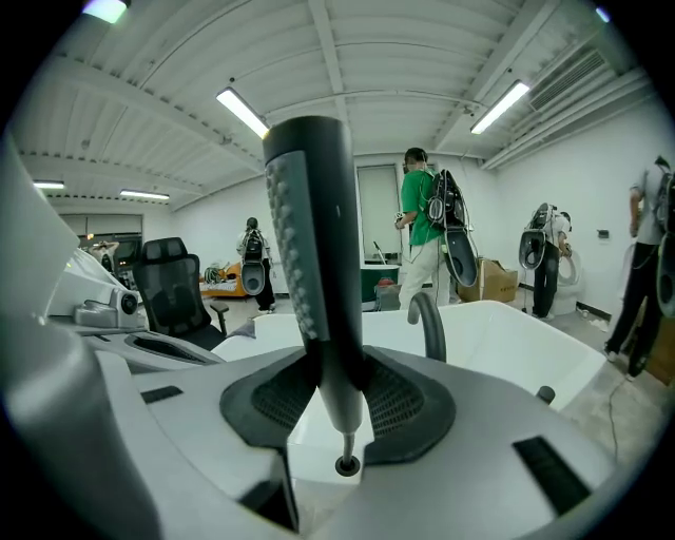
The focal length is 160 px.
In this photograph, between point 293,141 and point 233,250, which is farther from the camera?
point 233,250

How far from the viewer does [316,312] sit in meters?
0.06

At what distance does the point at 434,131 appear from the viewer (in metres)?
2.10

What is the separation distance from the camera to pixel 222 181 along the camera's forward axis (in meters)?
3.15

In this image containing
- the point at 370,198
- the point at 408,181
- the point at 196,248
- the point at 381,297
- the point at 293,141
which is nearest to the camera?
the point at 293,141

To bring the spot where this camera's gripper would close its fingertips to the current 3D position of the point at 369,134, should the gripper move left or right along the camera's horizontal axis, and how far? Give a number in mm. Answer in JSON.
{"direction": "right", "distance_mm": 543}

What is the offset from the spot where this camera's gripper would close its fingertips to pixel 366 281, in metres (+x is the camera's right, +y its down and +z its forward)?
(0.445, 0.170, 2.470)

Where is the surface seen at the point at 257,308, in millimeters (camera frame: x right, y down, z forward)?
(-1491, 747, 2661)

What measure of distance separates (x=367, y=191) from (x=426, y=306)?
11.167 feet

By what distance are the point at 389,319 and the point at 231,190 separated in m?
4.51

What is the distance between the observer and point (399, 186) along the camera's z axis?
294.6 cm

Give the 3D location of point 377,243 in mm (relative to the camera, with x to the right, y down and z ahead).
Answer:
(792, -520, 3306)

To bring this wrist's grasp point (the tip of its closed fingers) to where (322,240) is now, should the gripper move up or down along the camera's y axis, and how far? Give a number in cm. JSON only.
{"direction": "up", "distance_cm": 6.2}

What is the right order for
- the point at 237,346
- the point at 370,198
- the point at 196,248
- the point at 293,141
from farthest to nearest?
the point at 196,248 > the point at 370,198 > the point at 237,346 > the point at 293,141

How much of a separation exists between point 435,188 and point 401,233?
2.22 m

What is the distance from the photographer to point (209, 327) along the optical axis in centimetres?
101.8

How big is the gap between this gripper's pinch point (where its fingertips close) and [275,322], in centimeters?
88.3

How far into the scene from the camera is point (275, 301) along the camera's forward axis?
9.728 ft

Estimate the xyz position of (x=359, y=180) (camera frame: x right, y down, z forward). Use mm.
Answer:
(408, -1835, 3107)

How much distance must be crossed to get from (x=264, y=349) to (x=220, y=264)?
3867 millimetres

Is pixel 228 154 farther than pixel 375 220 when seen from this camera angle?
No

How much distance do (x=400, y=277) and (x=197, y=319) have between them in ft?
10.18

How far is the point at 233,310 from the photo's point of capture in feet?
8.50

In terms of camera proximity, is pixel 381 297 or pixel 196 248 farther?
pixel 196 248

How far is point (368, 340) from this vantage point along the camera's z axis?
804 mm

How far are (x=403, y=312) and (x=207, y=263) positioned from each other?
4.99 meters

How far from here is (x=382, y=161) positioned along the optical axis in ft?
9.49
